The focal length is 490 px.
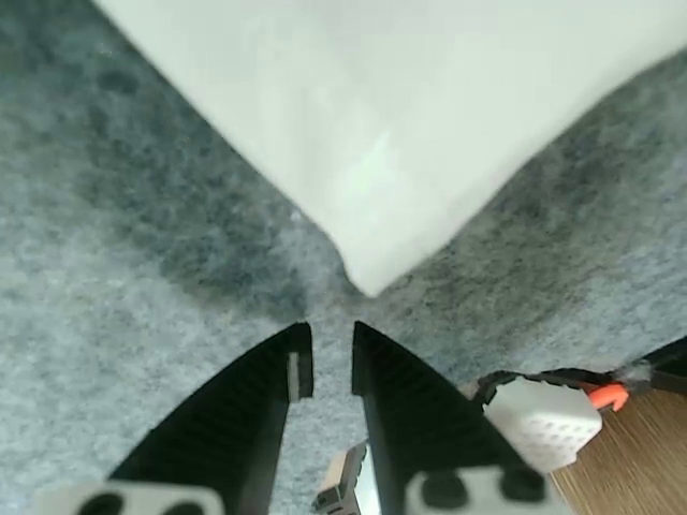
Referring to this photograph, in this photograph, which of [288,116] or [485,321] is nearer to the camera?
[288,116]

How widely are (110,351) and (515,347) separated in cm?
12.4

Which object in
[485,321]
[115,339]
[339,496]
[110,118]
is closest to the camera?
[110,118]

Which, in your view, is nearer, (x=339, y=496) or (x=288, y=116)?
(x=288, y=116)

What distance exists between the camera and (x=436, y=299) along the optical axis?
133mm

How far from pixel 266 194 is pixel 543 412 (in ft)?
0.451

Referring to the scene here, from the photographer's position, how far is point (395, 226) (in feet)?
0.341

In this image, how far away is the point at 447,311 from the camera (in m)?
0.138

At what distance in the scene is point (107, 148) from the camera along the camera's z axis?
7.6 centimetres

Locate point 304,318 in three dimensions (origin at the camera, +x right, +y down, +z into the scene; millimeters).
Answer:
(-7, 16, 123)

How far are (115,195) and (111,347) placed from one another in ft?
0.136

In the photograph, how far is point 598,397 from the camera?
7.86 inches

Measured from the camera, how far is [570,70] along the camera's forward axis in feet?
0.281

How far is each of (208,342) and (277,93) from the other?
6.6 centimetres

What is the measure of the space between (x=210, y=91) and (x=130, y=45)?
0.040ft

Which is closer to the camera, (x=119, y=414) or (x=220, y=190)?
(x=220, y=190)

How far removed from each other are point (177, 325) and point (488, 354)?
0.103m

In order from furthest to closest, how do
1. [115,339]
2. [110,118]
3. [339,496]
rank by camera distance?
[339,496] > [115,339] > [110,118]

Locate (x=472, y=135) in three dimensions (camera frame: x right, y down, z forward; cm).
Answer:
(2.6, -2.2, 9.1)

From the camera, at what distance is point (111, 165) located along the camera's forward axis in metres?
0.079

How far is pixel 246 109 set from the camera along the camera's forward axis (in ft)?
0.254

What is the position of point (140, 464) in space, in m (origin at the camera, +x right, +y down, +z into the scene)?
(-0.032, 0.035, 0.082)

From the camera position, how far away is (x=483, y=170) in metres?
0.098
